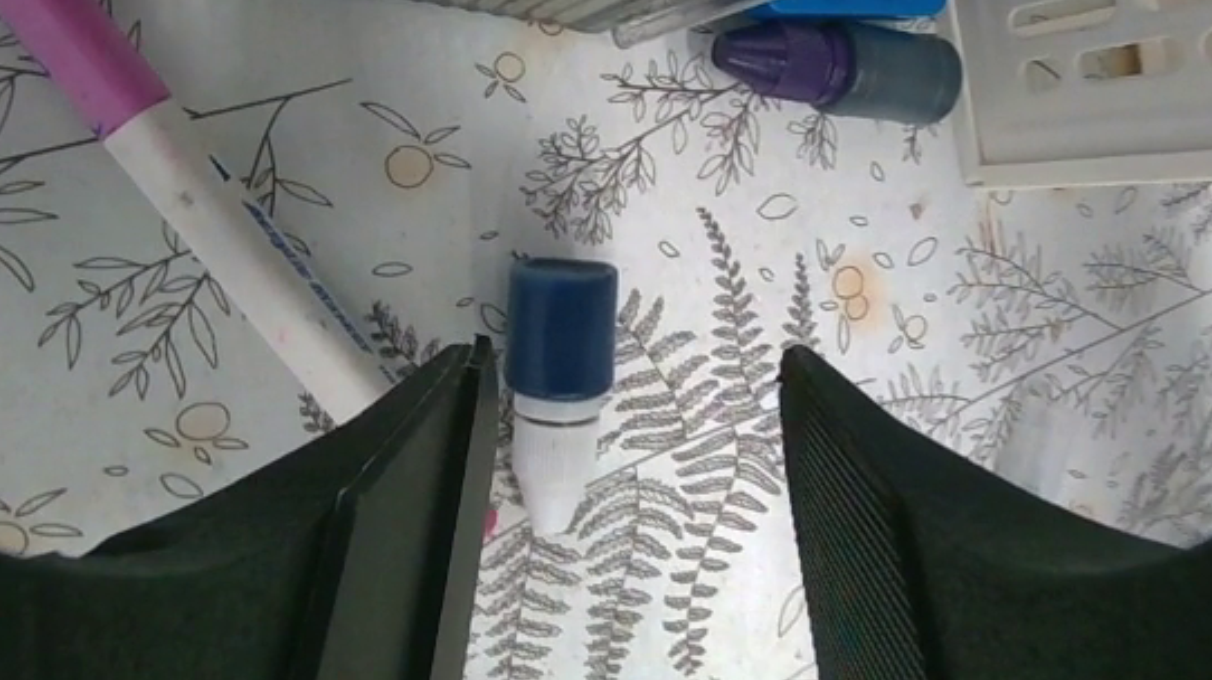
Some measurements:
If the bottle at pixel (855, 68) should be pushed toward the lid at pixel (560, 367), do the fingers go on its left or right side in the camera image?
Right

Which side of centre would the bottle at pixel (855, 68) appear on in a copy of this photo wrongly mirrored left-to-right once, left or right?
Left

